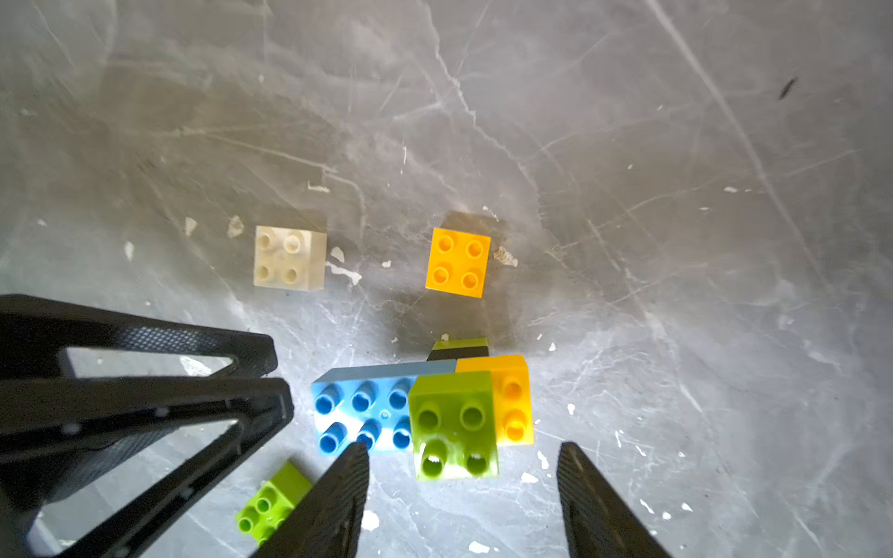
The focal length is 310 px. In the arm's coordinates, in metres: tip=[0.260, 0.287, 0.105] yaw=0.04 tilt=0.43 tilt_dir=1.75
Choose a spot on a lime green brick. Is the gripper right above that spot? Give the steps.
Lime green brick: pixel (451, 400)
Spot straight below the gripper: (463, 428)
Error right in the picture: about -0.004 m
Error up in the picture: about 0.009 m
Picture right, in the arm's axes = (cos(yaw), sin(yaw)) = (cos(0.04), sin(0.04)) = (0.999, 0.040)
Picture up, in the arm's axes = (-sin(yaw), cos(yaw)) = (-0.040, 0.999)
Move = error right * picture right + error up * picture up = -0.004 * (0.999, 0.040) + 0.009 * (-0.040, 0.999) = (-0.004, 0.009) m
New position = tip + move = (0.260, 0.287) + (-0.004, 0.009) = (0.256, 0.296) m
Length of the move = sqrt((-0.004)^2 + 0.009^2) = 0.010 m
Lined up (within 0.02 m)? 0.010 < 0.02, so yes
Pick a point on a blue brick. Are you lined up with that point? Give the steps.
Blue brick: pixel (361, 396)
Spot straight below the gripper: (463, 428)
Error right in the picture: about -0.046 m
Error up in the picture: about 0.002 m
Picture right, in the arm's axes = (cos(yaw), sin(yaw)) = (cos(0.04), sin(0.04)) = (0.999, 0.040)
Picture up, in the arm's axes = (-sin(yaw), cos(yaw)) = (-0.040, 0.999)
Move = error right * picture right + error up * picture up = -0.046 * (0.999, 0.040) + 0.002 * (-0.040, 0.999) = (-0.046, 0.000) m
New position = tip + move = (0.260, 0.287) + (-0.046, 0.000) = (0.214, 0.287) m
Length of the move = sqrt((-0.046)^2 + 0.000^2) = 0.046 m
Lined up (within 0.02 m)? 0.046 >= 0.02, so no
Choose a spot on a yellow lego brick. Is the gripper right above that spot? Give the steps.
Yellow lego brick: pixel (460, 250)
Spot straight below the gripper: (463, 428)
Error right in the picture: about -0.004 m
Error up in the picture: about 0.063 m
Picture right, in the arm's axes = (cos(yaw), sin(yaw)) = (cos(0.04), sin(0.04)) = (0.999, 0.040)
Picture up, in the arm's axes = (-sin(yaw), cos(yaw)) = (-0.040, 0.999)
Move = error right * picture right + error up * picture up = -0.004 * (0.999, 0.040) + 0.063 * (-0.040, 0.999) = (-0.007, 0.063) m
New position = tip + move = (0.260, 0.287) + (-0.007, 0.063) = (0.253, 0.350) m
Length of the move = sqrt((-0.007)^2 + 0.063^2) = 0.063 m
Lined up (within 0.02 m)? 0.063 >= 0.02, so no
